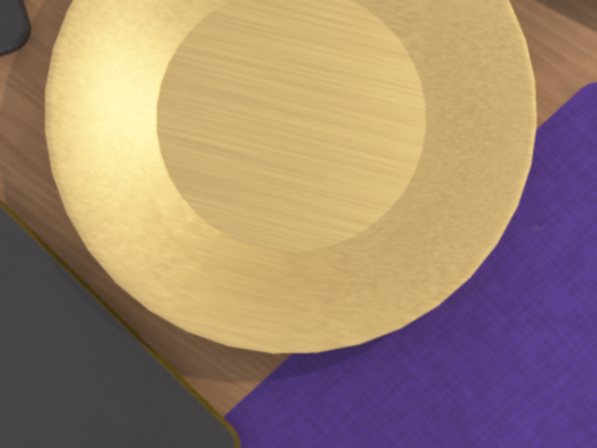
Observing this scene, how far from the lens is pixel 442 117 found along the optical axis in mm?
557

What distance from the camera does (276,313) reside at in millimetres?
536

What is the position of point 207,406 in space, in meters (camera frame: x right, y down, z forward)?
(-0.037, 0.075, 0.540)

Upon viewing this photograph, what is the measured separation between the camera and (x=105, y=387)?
540mm

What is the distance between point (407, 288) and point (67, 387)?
145 mm

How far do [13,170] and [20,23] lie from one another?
0.205ft

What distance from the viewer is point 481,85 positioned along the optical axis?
1.805 feet

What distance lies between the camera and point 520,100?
21.30 inches

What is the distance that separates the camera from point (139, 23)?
0.557 m

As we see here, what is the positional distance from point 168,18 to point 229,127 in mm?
54

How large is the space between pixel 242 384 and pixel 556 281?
13.9 centimetres

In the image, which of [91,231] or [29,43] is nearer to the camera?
[91,231]

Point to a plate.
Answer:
(290, 157)

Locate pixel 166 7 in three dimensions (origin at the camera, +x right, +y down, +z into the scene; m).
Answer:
(-0.056, -0.092, 0.561)

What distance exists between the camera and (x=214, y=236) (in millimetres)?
552

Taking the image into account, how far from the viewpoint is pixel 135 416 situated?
539 mm
